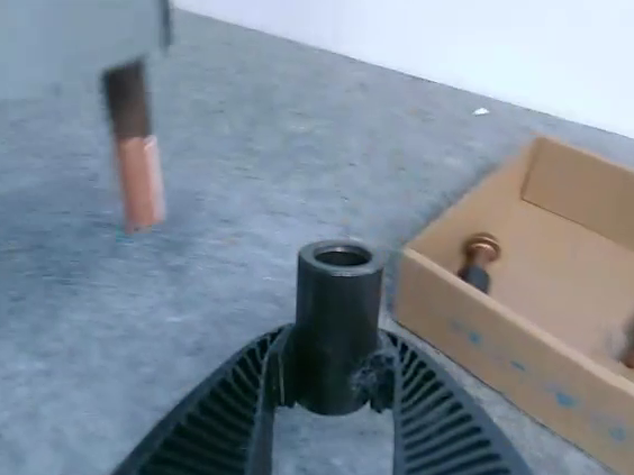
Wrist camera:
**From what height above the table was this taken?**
It's 0.217m up.

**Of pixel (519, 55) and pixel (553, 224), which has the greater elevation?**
Pixel (519, 55) is higher.

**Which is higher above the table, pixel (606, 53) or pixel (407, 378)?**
Pixel (407, 378) is higher.

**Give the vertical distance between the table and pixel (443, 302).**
It's 0.038m up.

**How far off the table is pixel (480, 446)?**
Its height is 0.133m.

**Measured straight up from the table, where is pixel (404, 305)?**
It's 0.019m up.

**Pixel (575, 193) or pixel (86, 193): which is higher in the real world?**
It's pixel (575, 193).

